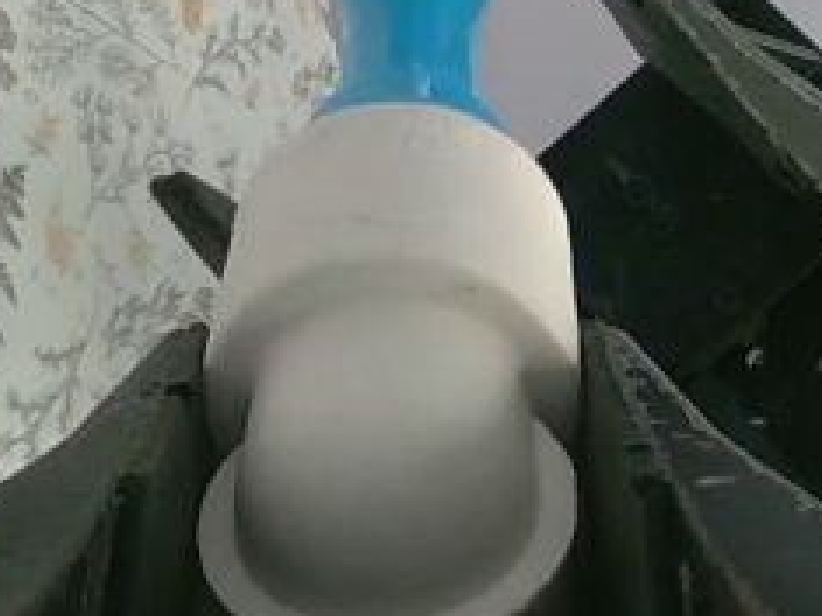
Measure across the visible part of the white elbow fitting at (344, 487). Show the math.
Physical span: about 3.3 cm
Edge pixels: (209, 491), (577, 481)
Span in pixels = sqrt((577 - 209)^2 + (491 - 481)^2) = 368 px
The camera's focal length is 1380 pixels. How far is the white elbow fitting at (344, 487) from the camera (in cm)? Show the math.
Depth = focal length * physical span / span in pixels = 1380 * 3.3 / 368 = 12.4 cm
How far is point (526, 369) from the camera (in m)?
0.125
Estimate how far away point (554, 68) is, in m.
0.852
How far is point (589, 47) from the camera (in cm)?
84.2
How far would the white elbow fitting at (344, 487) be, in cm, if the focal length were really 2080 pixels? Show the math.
Depth = focal length * physical span / span in pixels = 2080 * 3.3 / 368 = 18.7 cm
